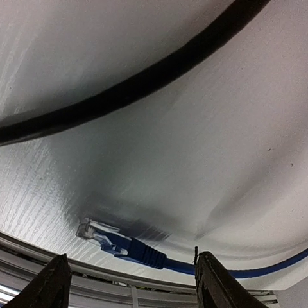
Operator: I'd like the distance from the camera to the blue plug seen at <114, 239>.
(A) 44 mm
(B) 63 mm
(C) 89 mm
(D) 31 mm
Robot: C
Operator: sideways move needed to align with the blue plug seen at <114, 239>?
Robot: 7 mm to the left
